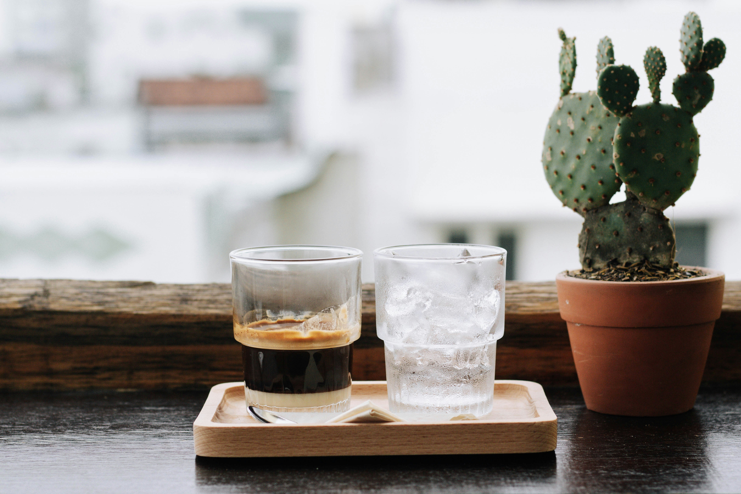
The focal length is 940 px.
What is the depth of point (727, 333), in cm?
71.2
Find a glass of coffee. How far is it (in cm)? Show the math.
Location: (297, 325)
Opposite edges: (293, 245), (300, 411)
Size in pixels = √((300 - 293)² + (411 - 245)²) = 166 px
True size ≈ 10.2 cm
Distance from the camera = focal length × true size / size in pixels = 940 × 10.2 / 166 = 57.8 cm
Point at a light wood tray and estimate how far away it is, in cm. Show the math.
Location: (456, 437)
Opposite edges: (193, 431), (554, 425)
Size in pixels = √((554 - 193)² + (431 - 425)²) = 361 px
True size ≈ 20.8 cm
Distance from the camera = focal length × true size / size in pixels = 940 × 20.8 / 361 = 54.2 cm
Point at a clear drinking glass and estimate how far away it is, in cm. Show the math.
Location: (440, 325)
Opposite edges: (439, 244), (441, 412)
Size in pixels = √((441 - 439)² + (412 - 244)²) = 168 px
True size ≈ 10.3 cm
Distance from the camera = focal length × true size / size in pixels = 940 × 10.3 / 168 = 57.6 cm
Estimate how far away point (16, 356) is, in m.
0.718
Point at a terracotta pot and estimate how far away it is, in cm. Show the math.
Location: (640, 341)
Opposite edges: (572, 349), (711, 330)
Size in pixels = √((711 - 572)² + (349 - 330)²) = 140 px
True size ≈ 9.1 cm
Distance from the camera = focal length × true size / size in pixels = 940 × 9.1 / 140 = 61.1 cm
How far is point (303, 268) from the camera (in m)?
0.572
